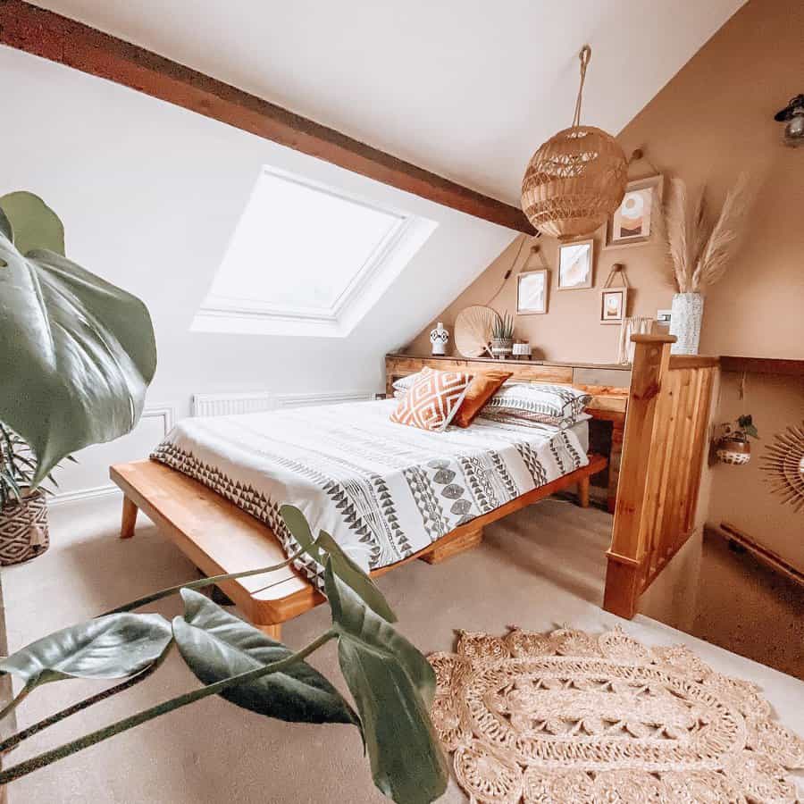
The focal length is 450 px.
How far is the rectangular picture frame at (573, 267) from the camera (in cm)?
327.1
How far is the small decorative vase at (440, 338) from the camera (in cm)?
393.8
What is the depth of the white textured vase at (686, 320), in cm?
260.4
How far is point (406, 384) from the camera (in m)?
3.206
